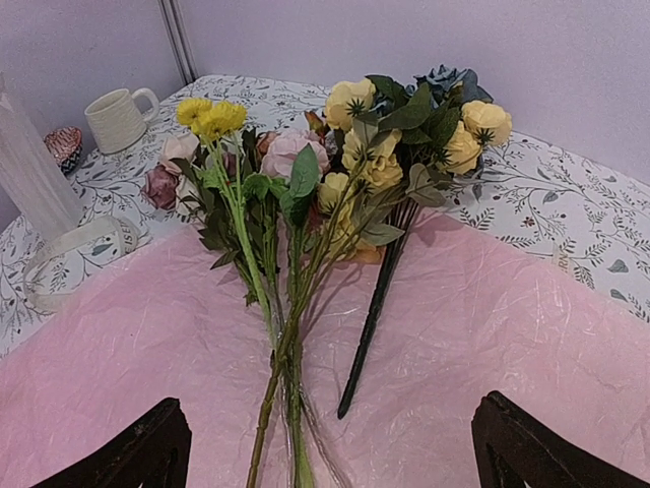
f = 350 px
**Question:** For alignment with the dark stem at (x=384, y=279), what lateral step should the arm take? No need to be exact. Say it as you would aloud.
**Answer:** Forty-eight millimetres right.

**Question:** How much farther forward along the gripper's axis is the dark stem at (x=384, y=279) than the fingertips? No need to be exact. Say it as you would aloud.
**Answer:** One hundred eighty-three millimetres.

